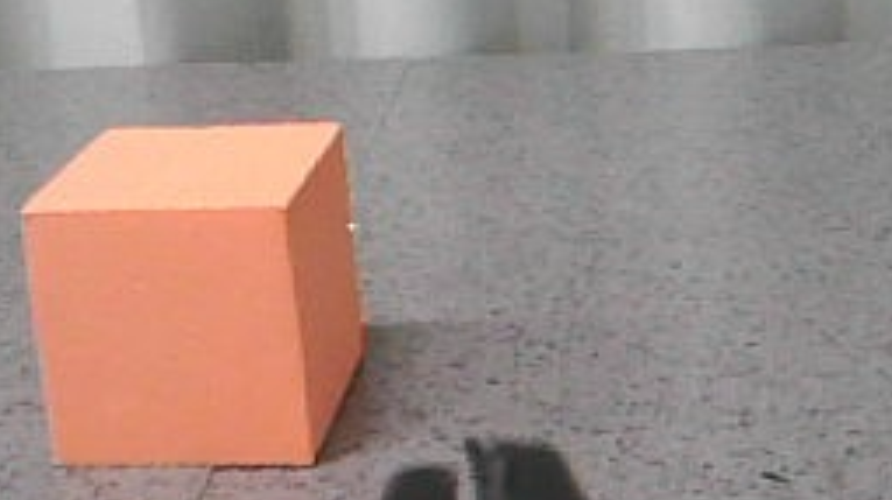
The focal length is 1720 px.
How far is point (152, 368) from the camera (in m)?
0.386
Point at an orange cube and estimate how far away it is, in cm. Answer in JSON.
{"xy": [197, 291], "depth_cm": 37.9}
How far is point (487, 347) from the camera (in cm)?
44.5
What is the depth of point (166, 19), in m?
0.730
